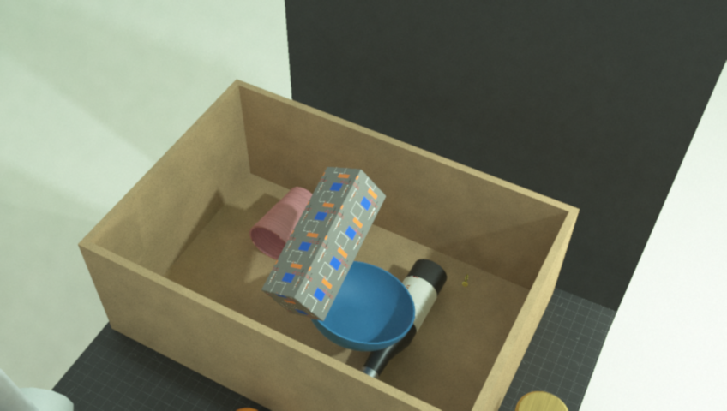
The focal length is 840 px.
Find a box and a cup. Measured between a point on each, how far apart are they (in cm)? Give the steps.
Box: pixel (324, 242), depth ≈ 116.1 cm
Cup: pixel (279, 223), depth ≈ 138.8 cm
Gap in the image plane ≈ 8.7 cm
Depth gap = 138.8 − 116.1 = 22.7 cm
Total distance = √(gap in the image plane² + depth gap²) = √(8.7² + 22.7²) = 24.3 cm
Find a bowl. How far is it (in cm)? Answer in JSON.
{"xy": [369, 310], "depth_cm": 130.1}
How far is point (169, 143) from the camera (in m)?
2.48
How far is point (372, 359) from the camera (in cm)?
125.9
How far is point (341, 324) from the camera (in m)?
1.26
